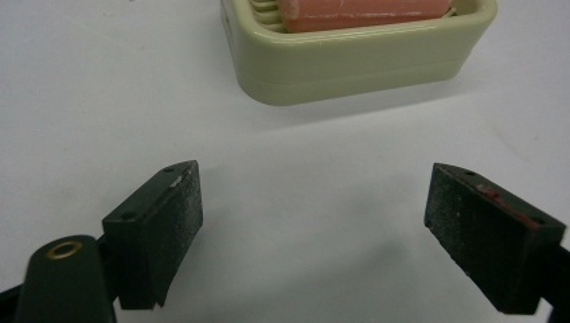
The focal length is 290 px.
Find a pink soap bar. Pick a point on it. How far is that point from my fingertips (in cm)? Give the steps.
Where the fingertips would meet: at (310, 181), depth ≈ 11.4 cm
Pink soap bar: at (307, 15), depth ≈ 11.9 cm
Forward = object depth - fingertip depth = 11.9 - 11.4 = 0.5 cm
Right of the fingertips ≈ -0.1 cm
Down from the fingertips ≈ -6.7 cm
Distance = sqrt(forward^2 + right^2 + down^2) = sqrt(0.5^2 + (-0.1)^2 + (-6.7)^2) = 6.7 cm
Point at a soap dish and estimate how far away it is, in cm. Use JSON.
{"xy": [301, 67], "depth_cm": 12.0}
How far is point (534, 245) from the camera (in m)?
0.060
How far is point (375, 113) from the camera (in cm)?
13.9
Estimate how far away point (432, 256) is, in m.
0.108
